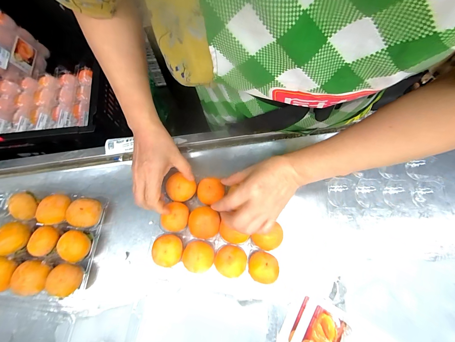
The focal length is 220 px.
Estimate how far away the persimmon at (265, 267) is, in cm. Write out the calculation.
Opposite edges: (263, 251), (263, 283)
Actual size ~ 5.3 cm
Apparent size = 283 - 251 = 32 px
Distance from the camera = focal length * actual size / apparent size = 220 * 5.3 / 32 = 36.4 cm
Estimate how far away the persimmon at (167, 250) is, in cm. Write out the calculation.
Opposite edges: (167, 233), (167, 267)
Actual size ~ 5.5 cm
Apparent size = 267 - 233 = 34 px
Distance from the camera = focal length * actual size / apparent size = 220 * 5.5 / 34 = 35.6 cm
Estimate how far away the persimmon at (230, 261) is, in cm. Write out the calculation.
Opposite edges: (230, 244), (230, 278)
Actual size ~ 5.5 cm
Apparent size = 278 - 244 = 34 px
Distance from the camera = focal length * actual size / apparent size = 220 * 5.5 / 34 = 35.6 cm
